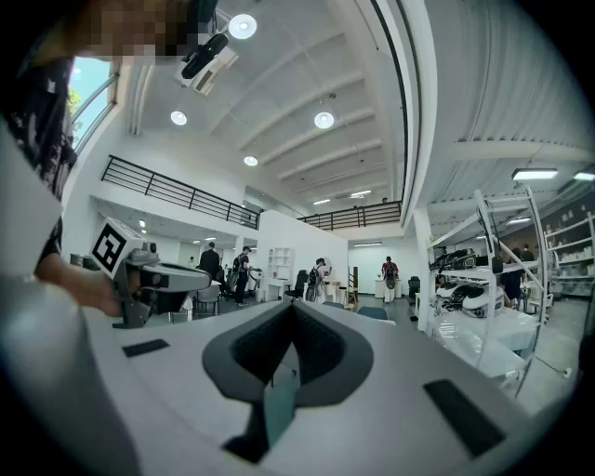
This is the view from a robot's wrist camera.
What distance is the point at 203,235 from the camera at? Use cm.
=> 523.1
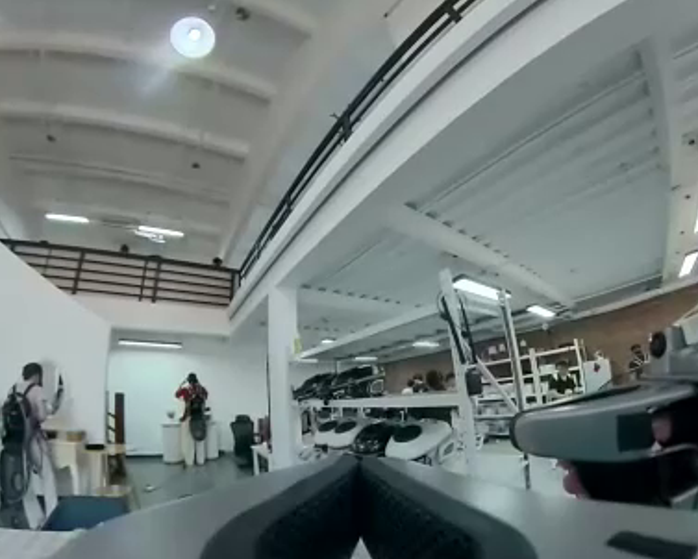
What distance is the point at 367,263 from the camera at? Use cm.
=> 323.1
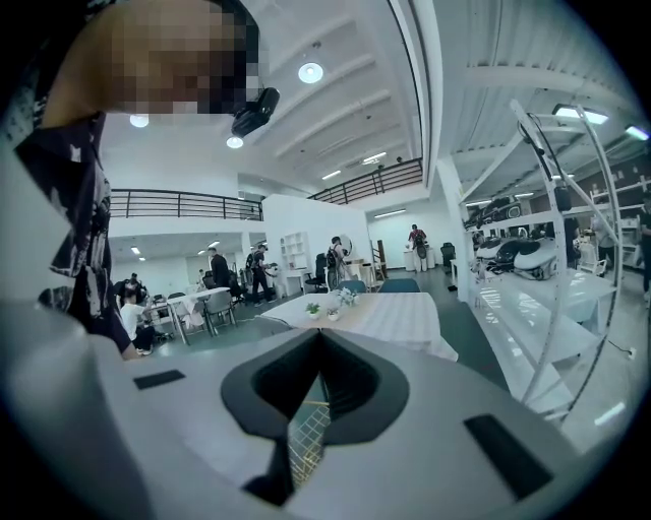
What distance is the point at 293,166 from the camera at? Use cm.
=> 655.2
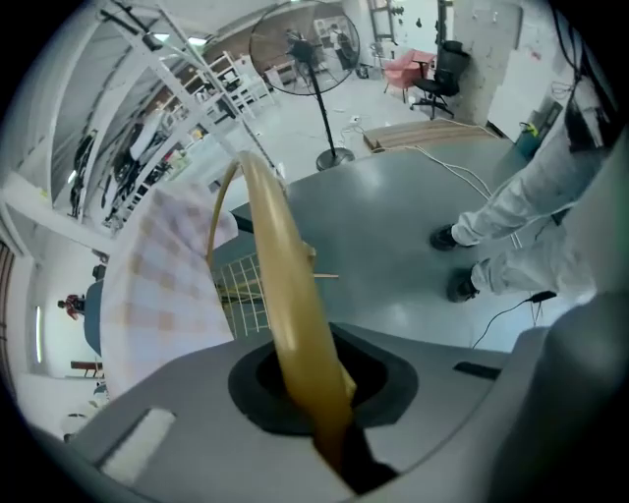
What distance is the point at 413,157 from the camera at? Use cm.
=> 83.8
